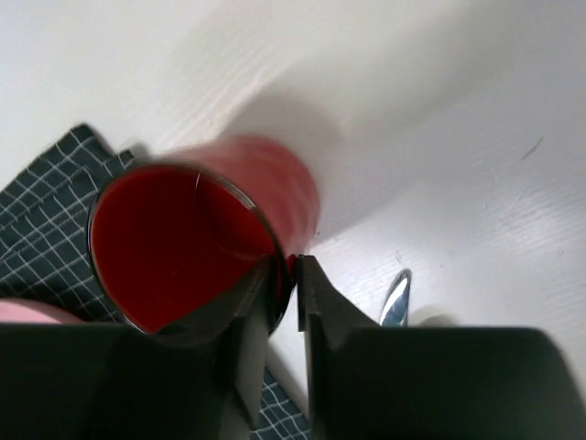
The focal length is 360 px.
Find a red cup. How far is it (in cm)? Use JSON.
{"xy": [181, 225], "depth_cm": 19.4}
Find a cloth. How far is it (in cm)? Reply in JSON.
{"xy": [46, 203], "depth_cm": 25.0}
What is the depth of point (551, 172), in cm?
17.5
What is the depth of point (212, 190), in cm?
20.2
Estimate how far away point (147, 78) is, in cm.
20.4
